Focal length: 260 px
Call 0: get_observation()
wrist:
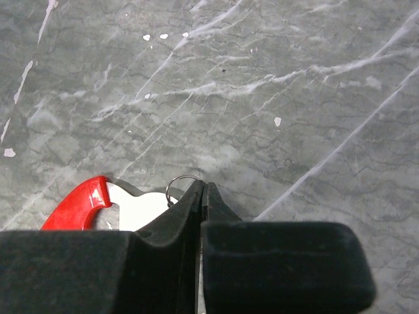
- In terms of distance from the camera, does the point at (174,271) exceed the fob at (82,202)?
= no
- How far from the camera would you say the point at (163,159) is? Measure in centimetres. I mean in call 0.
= 15.7
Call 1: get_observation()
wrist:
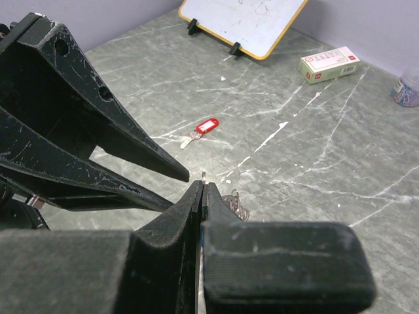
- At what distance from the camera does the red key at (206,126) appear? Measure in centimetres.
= 49.2
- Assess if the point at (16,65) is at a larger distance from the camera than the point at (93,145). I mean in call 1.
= no
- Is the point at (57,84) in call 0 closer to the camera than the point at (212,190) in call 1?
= no
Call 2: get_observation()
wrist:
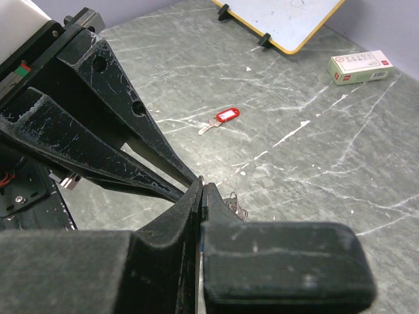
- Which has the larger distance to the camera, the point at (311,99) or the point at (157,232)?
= point at (311,99)
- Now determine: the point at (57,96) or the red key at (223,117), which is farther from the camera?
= red key at (223,117)
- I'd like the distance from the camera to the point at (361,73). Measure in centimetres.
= 51.9
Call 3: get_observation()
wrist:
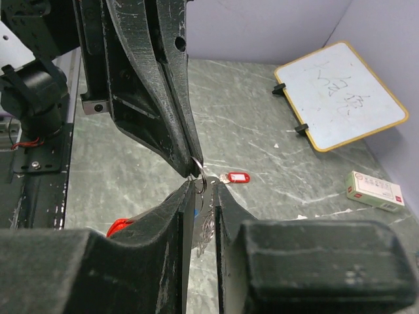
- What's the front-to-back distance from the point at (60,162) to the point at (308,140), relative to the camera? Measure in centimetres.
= 19.5
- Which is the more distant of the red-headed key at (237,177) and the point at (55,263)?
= red-headed key at (237,177)
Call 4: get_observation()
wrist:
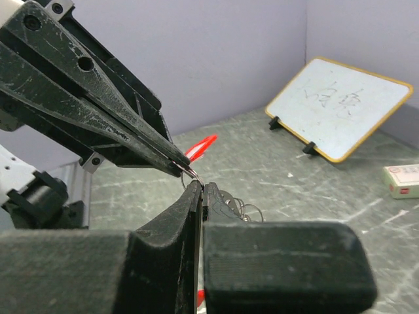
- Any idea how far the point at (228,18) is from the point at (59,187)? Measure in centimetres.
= 57.7
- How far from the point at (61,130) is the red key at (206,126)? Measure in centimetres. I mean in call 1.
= 34.3
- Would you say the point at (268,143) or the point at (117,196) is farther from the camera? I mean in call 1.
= point at (268,143)
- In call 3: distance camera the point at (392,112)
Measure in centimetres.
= 57.2
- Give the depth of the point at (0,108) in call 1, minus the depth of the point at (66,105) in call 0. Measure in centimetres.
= -5.6
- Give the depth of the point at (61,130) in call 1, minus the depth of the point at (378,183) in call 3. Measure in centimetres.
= -39.9
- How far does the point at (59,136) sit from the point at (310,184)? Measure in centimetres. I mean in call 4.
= 46.8
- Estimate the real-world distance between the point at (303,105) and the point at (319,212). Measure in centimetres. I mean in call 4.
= 30.8
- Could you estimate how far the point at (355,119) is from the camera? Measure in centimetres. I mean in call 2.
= 49.2
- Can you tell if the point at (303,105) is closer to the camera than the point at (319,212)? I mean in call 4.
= no
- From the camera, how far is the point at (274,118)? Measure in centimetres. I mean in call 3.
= 66.4
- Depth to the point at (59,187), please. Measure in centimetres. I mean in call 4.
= 44.8
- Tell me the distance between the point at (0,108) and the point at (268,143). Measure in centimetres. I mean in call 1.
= 41.0
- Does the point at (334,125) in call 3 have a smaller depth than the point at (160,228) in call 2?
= no
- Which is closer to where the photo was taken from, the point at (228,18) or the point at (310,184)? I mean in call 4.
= point at (310,184)
